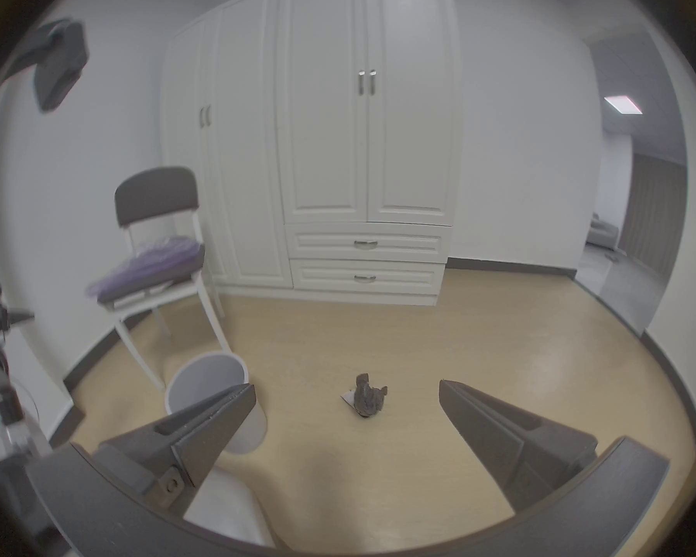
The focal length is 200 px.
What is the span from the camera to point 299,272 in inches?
41.70

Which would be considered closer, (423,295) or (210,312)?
(210,312)

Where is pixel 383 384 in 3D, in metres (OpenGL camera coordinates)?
(0.125, -0.371, -0.648)

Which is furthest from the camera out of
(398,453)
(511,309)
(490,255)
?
(490,255)

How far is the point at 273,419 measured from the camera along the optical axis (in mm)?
524

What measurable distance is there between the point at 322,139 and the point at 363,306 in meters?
0.84

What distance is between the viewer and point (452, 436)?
0.46 meters

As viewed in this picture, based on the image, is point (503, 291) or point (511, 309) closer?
point (511, 309)

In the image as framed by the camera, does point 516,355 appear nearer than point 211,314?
No

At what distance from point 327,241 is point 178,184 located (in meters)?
0.73

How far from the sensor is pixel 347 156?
0.77m

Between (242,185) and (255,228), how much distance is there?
226 mm

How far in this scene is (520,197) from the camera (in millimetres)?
1170

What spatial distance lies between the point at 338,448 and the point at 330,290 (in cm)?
76.4

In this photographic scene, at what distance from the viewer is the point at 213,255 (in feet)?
3.54

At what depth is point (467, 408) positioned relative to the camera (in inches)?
2.49

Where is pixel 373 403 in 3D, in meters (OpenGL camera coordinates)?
(0.066, -0.315, -0.453)

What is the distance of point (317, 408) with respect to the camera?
56.8 centimetres

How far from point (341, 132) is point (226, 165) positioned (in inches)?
23.08

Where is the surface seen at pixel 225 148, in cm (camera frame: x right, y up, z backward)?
(-59.6, 64.2, -78.7)

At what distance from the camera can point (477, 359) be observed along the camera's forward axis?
71.2 centimetres

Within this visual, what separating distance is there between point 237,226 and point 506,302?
5.399 ft

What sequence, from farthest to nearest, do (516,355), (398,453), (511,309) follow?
(511,309)
(516,355)
(398,453)
